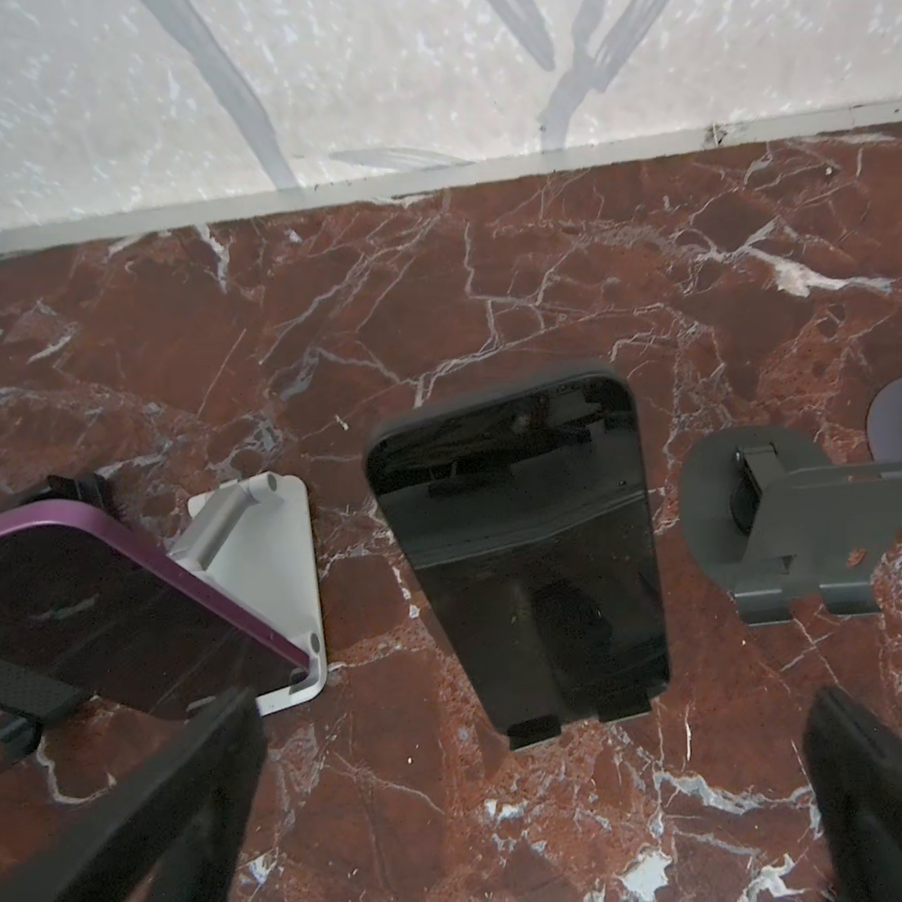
Q: How far is the white stand seen at <244, 545> in front of your fingers, counting only the direction they point? Roughly is fine.
A: 17cm
Q: Is the purple-edged phone seen at <42, 586> found on the right side of the jaws from the camera's view?
A: no
Q: Does the TCP fall short of the purple-edged phone seen at <42, 586> after 14cm along its heading?
A: no
Q: can u tell if the white stand seen at <244, 545> is left or right of gripper
A: left
